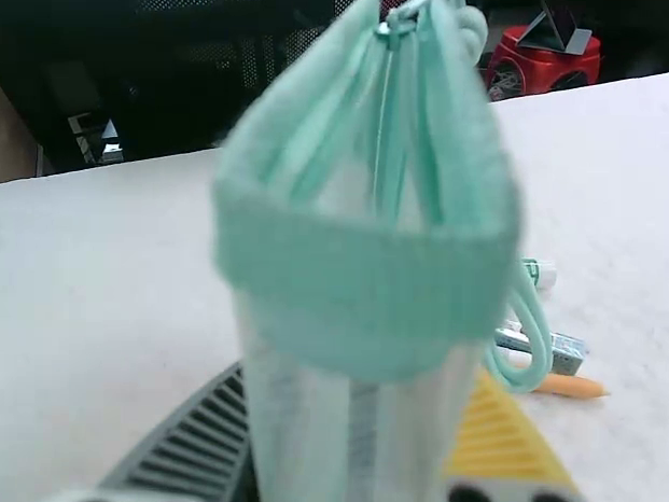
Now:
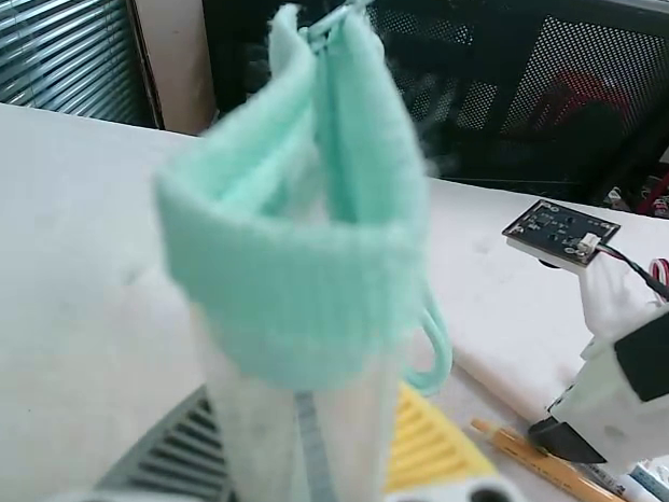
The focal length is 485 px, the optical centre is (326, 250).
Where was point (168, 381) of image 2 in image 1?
[32, 449]
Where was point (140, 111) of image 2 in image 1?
out of view
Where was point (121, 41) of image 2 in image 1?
out of view
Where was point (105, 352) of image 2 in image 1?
out of view
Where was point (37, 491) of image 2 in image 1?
out of view
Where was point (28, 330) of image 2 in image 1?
out of view
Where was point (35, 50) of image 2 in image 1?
out of view
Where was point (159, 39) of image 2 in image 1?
out of view
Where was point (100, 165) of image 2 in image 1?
out of view
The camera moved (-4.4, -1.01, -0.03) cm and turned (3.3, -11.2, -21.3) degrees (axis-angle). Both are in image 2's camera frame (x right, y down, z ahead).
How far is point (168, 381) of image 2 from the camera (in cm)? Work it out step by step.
Same point in image 1: (32, 449)
Lens distortion: small
Corrected for the turn = (32, 449) rotated by (-3.3, 11.2, 21.3) degrees = (93, 365)
Shift in x = 93 − 168 = -75 px
Pixels from centre = 93 − 326 = -233 px
Depth = (focal length × move right − pixels from centre × move ahead) ÷ shift = (485 × (-4.4) − (-233) × (-0.03)) ÷ (-75) = (-2134 − 6.99) ÷ (-75) = -2140.99 ÷ (-75) = 28.5 cm
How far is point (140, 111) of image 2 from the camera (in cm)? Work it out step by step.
Same point in image 1: out of view, so can't triangulate
Depth by eye ≈ 104.1 cm
